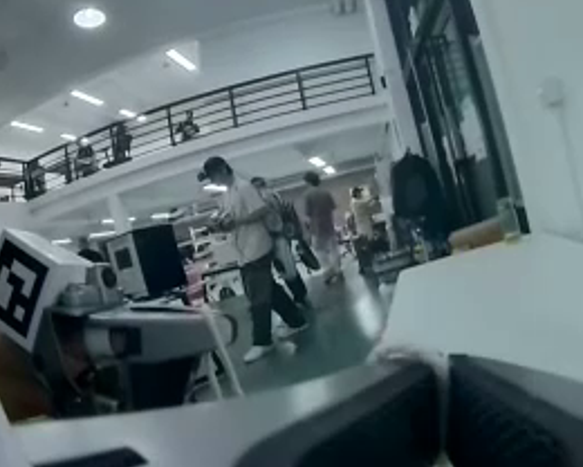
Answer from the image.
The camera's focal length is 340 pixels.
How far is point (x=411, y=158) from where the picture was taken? The camera sees point (x=411, y=158) at a depth of 3.97 metres.
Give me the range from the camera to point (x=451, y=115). The camera depth at point (x=451, y=115) is 2.87 metres.
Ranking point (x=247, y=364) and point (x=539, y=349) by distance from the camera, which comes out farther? Measured from the camera, the farther of point (x=247, y=364) and point (x=539, y=349) is point (x=247, y=364).
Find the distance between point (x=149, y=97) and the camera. Measured from the camera, point (x=149, y=97) is 7.23 metres away.
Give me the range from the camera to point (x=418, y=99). Point (x=418, y=99) lies at roughly 4.34 metres from the camera.
